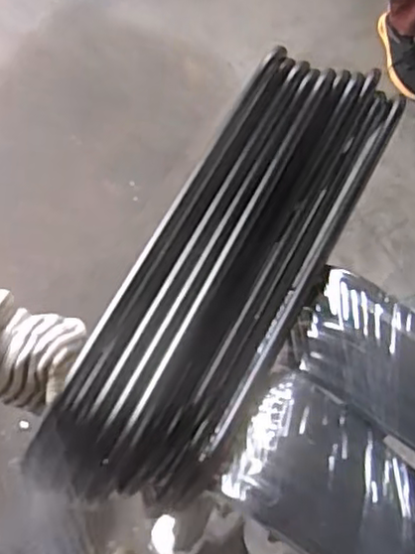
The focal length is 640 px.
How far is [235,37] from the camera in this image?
4.226 feet

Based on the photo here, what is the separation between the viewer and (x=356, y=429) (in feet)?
1.235

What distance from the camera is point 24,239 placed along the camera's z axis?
4.221 ft

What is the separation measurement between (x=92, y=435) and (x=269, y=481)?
3.94 inches

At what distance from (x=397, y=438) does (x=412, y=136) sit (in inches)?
43.97

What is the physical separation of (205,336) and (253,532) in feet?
2.174

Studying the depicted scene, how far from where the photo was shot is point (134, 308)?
0.402 metres

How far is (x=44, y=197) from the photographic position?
51.92 inches

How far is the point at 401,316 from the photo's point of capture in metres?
0.386

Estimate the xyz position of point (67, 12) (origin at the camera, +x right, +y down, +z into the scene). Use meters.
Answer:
(-0.327, -0.621, 1.461)

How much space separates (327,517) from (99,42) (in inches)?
50.83

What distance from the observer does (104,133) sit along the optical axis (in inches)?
53.10

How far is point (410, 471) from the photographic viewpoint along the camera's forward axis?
36.8 cm

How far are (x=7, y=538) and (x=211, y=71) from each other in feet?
2.956

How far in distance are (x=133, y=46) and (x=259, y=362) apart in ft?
3.838

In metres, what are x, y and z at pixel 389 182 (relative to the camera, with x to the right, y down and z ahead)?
(0.392, -0.207, 1.337)

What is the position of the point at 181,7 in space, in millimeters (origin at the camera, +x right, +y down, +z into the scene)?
(-60, -605, 1374)

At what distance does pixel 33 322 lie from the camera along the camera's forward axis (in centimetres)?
41.4
